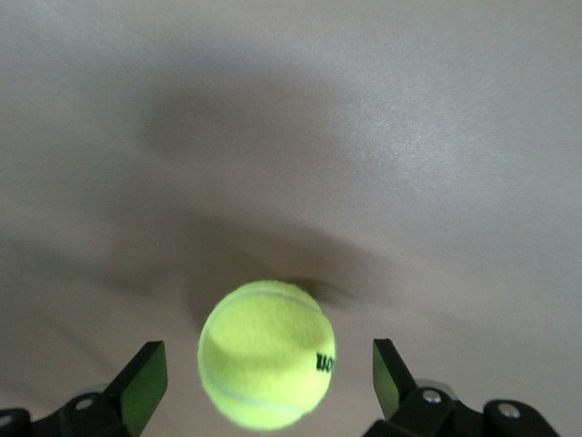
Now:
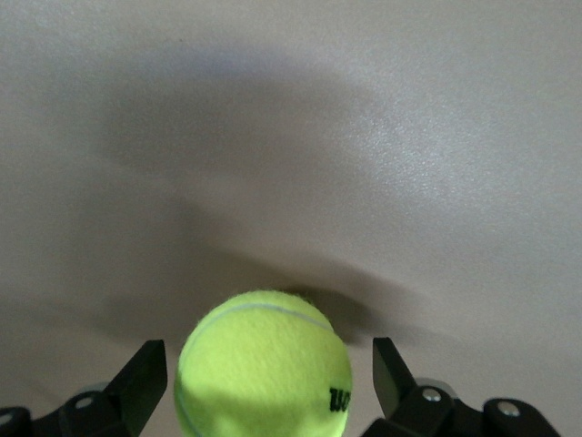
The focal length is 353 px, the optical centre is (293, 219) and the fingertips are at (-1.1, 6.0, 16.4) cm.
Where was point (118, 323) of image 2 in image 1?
[146, 284]
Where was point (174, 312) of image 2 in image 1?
[193, 275]
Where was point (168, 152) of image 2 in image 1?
[182, 137]
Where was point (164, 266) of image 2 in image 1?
[184, 236]
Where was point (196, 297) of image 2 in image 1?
[212, 262]
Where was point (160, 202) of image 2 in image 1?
[178, 181]
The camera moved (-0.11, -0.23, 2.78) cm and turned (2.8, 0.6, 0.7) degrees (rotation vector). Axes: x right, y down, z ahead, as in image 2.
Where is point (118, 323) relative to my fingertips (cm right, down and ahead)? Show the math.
In image 1: (146, 284)
Lens distortion: small
With the camera's turn undone = (146, 284) rotated by (-2.8, -0.6, -0.7) degrees = (141, 304)
Parallax in x = 141 - 118 = 23 px
Pixels from centre = 141 - 293 = -152 px
Depth = (focal length * move right - pixels from centre * move ahead) / parallax = (353 * (-0.11) - (-152) * 2.78) / 23 = (-38.83 - (-422.56)) / 23 = 383.73 / 23 = 16.7 cm
Right of the camera = (x - centre x) * depth / focal length = (118 - 293) * 16.7 / 353 = -8.3 cm
Down from the camera = (y - centre y) * depth / focal length = (323 - 219) * 16.7 / 353 = 4.9 cm
From the fingertips = (right, down, depth) - fingertips = (-8.3, 4.9, 16.7) - (-1.1, 6.0, 16.4) = (-7.2, -1.1, 0.3) cm
If I closed now, would that point be between the fingertips? no
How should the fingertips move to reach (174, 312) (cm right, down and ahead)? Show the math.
In image 1: (193, 275)
Lens distortion: small
With the camera's turn undone = (193, 275) rotated by (-2.8, -0.6, -0.7) degrees = (189, 294)
Parallax in y = 294 - 312 = -18 px
Pixels from centre = 294 - 219 = 75 px
Depth = (focal length * move down - pixels from centre * move ahead) / parallax = (353 * (-0.23) - 75 * 2.78) / (-18) = (-81.19 - 208.5) / (-18) = -289.69 / (-18) = 16.1 cm
Right of the camera = (x - centre x) * depth / focal length = (174 - 293) * 16.1 / 353 = -5.4 cm
Down from the camera = (y - centre y) * depth / focal length = (312 - 219) * 16.1 / 353 = 4.2 cm
From the fingertips = (right, down, depth) - fingertips = (-5.4, 4.2, 16.1) - (-1.1, 6.0, 16.4) = (-4.3, -1.8, -0.3) cm
If I closed now, would that point be between the fingertips? maybe
